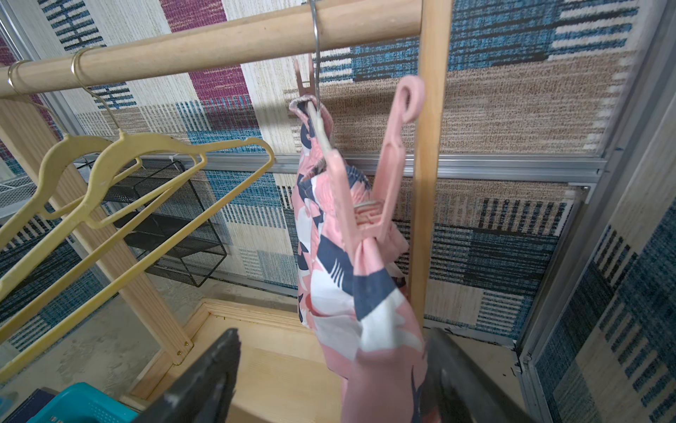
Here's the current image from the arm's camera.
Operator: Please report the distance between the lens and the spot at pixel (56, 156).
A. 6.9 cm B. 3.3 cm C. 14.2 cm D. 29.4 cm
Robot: D
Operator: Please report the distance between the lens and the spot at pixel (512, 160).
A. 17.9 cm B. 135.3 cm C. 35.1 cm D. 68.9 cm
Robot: C
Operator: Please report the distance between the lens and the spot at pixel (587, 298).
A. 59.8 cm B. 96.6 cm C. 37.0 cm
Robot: C
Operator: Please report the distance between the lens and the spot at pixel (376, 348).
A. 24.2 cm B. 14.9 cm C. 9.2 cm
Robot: C
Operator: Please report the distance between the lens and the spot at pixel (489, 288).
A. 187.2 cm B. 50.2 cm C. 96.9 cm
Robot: B
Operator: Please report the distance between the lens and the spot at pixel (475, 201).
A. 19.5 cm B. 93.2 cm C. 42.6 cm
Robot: C
